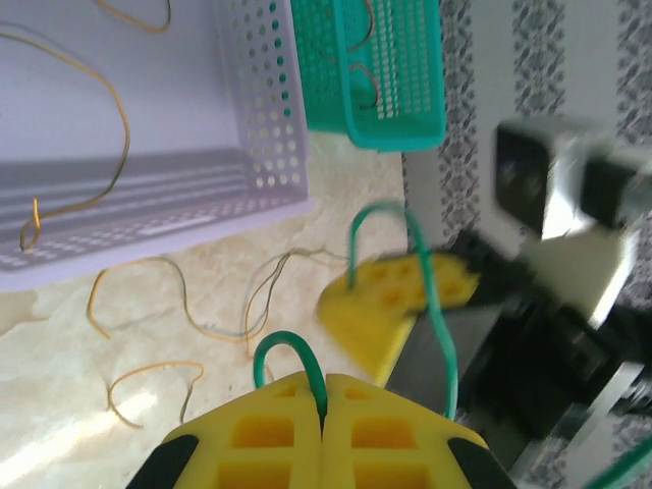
Between the point at (x=429, y=380) and the point at (x=165, y=267), the one closer to the camera is the point at (x=429, y=380).
Seen from the camera, the point at (x=284, y=302) lies further off than the point at (x=70, y=147) by about 7 inches.
Along the camera's viewing axis, the point at (x=471, y=214) is 28 inches out.
